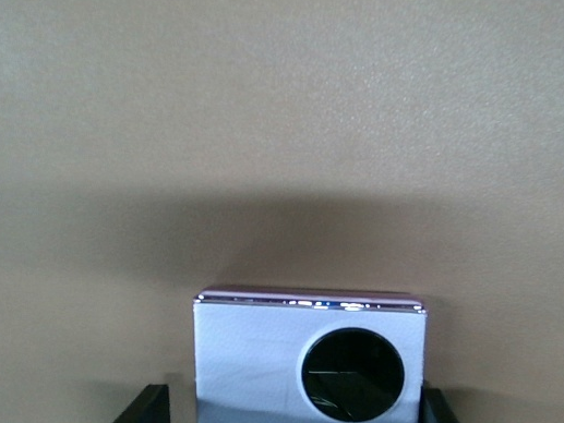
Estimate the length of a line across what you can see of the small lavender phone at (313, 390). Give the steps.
Real size ≈ 7.2 cm
Edge pixels: (195, 390), (422, 390)
Apparent size = 422 − 195 = 227 px
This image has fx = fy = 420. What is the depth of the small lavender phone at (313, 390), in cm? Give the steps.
Depth = focal length × real size / apparent size = 420 × 7.2 / 227 = 13.3 cm
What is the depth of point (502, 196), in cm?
13.3
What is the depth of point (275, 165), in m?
0.14
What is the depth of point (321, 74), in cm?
13.0
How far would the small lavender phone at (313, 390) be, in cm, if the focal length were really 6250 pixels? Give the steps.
Depth = focal length × real size / apparent size = 6250 × 7.2 / 227 = 198.2 cm
